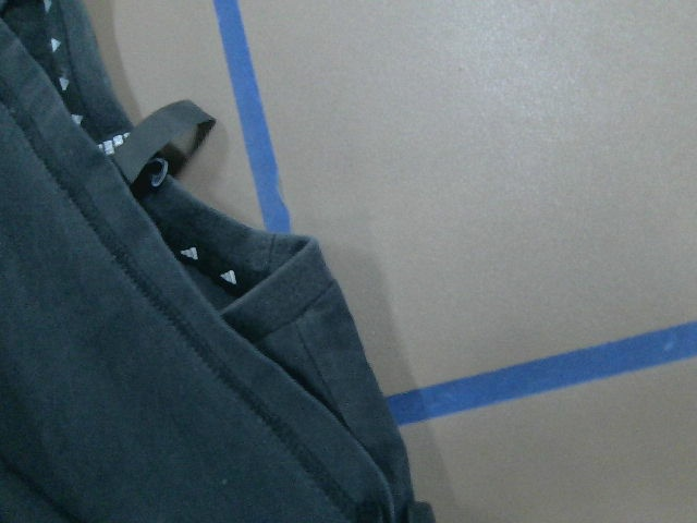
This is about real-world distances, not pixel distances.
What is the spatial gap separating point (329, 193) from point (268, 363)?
0.210ft

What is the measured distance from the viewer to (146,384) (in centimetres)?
16.9

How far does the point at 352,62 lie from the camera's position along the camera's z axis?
19.0 cm

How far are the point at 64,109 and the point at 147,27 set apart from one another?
0.050m

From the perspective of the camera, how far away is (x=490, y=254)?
0.167 m

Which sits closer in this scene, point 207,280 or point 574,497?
point 574,497

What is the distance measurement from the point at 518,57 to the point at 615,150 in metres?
0.047

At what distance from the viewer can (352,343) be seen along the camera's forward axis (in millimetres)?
161

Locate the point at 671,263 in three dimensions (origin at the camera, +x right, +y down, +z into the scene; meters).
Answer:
(0.100, 0.001, 0.156)

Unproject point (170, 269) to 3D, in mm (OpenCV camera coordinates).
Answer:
(-62, 3, 173)

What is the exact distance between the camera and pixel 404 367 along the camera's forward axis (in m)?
0.166

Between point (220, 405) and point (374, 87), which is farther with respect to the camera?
point (374, 87)

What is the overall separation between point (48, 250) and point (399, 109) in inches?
5.45

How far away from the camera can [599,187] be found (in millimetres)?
164

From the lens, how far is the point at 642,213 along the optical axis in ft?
0.526

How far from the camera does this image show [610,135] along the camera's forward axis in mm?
166

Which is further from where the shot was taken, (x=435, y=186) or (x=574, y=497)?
(x=435, y=186)

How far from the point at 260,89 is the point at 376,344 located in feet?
0.352

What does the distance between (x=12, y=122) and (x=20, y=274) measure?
6.1 cm

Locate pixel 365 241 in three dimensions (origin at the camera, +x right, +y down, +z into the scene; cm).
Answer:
(0.5, -0.6, 17.6)

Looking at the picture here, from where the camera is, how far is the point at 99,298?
17.7 cm
